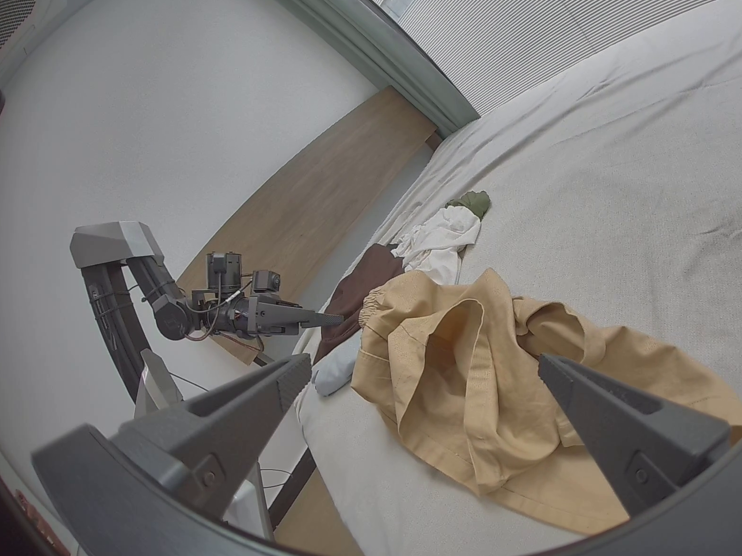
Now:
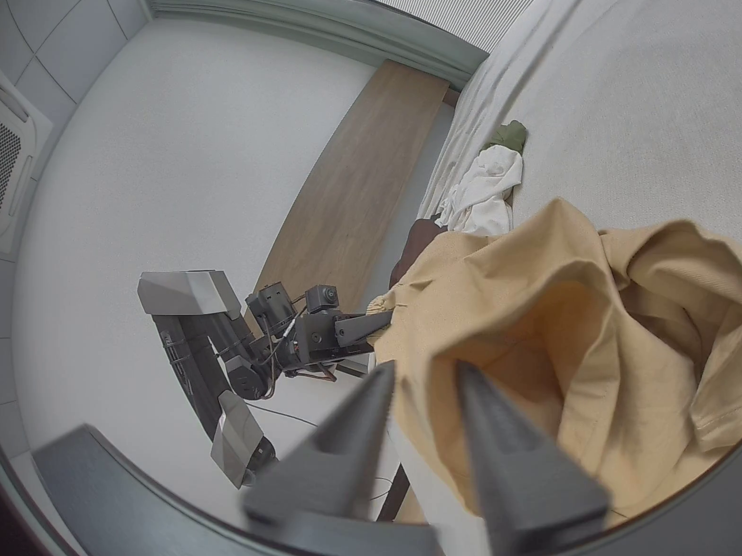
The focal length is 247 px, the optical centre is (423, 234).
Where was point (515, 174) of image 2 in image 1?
[471, 235]
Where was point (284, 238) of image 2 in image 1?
[240, 218]
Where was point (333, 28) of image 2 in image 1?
[356, 38]
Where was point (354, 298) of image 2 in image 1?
[293, 293]
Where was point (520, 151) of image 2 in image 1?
[480, 218]
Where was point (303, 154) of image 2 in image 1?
[284, 144]
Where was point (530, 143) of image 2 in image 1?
[490, 213]
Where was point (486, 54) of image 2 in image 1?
[477, 116]
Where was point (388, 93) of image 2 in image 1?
[380, 117]
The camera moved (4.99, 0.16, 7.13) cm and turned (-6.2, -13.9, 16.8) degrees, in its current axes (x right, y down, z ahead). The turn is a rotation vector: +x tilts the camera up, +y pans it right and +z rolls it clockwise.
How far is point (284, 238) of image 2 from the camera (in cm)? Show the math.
Match in image 1: (240, 218)
Lens distortion: too large to triangulate
Depth by eye ≈ 87.2 cm
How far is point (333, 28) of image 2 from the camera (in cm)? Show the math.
Match in image 1: (356, 38)
Lens distortion: too large to triangulate
Depth by eye ≈ 100.8 cm
